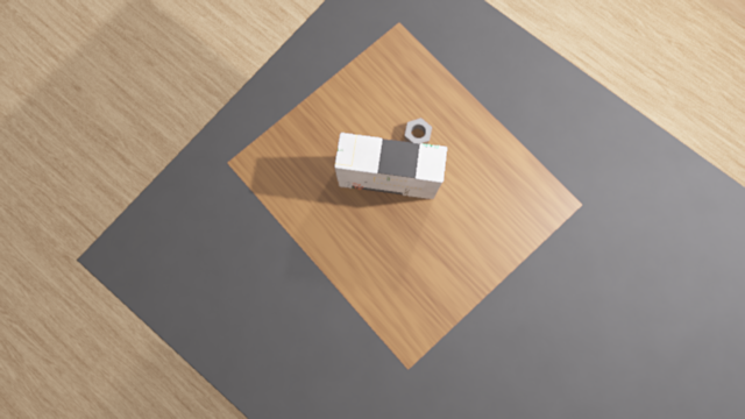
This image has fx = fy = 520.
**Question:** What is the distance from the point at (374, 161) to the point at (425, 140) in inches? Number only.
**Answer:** 5.1

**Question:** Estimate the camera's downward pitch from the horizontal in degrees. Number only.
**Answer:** 78

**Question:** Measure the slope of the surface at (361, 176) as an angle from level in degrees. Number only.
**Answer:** 89

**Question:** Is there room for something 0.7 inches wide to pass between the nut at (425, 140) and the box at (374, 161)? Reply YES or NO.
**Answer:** YES

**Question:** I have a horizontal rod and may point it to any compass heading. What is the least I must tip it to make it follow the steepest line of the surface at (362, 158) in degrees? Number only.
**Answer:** 0

